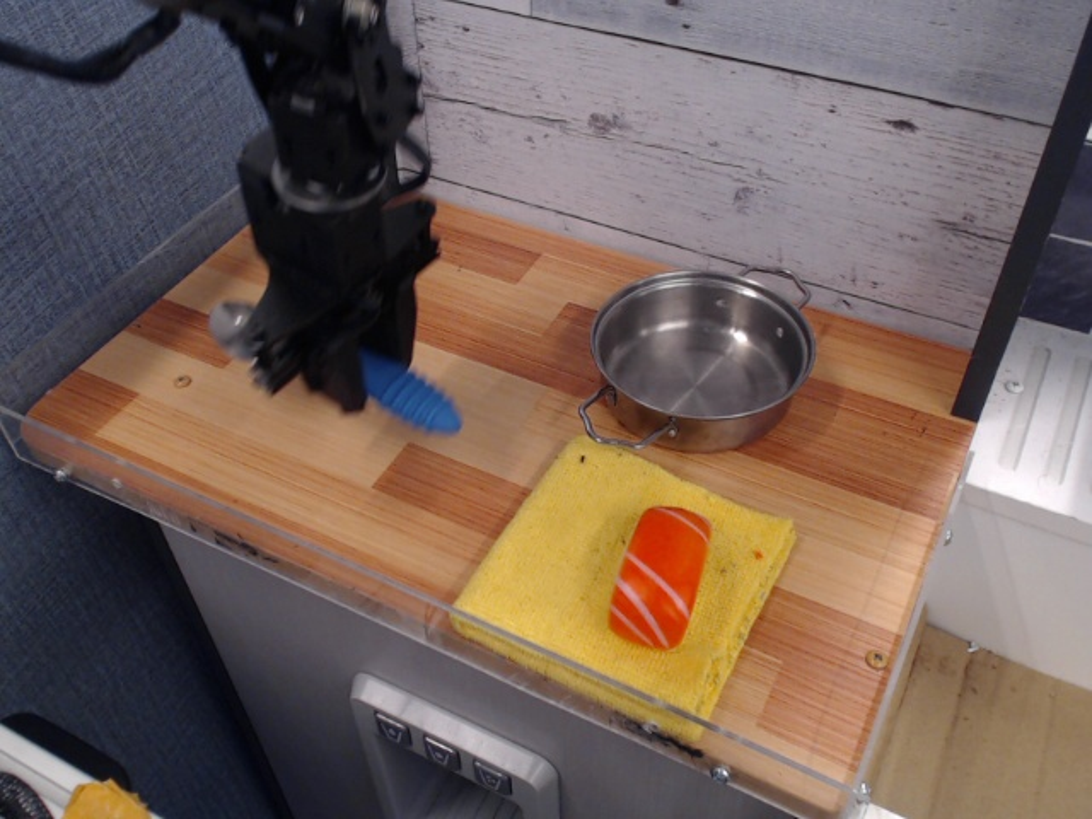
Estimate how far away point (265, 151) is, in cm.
37.9
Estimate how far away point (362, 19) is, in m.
0.316
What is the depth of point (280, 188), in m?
0.363
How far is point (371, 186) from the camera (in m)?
0.364
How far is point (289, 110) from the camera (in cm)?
34.4
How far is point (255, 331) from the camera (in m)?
0.378
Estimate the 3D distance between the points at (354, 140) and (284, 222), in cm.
5.1
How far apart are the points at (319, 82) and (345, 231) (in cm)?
5.4
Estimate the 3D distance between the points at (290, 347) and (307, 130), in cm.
8.8
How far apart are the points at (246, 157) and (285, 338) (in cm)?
6.9
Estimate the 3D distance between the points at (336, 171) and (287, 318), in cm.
6.0
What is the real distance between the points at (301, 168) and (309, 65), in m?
0.034
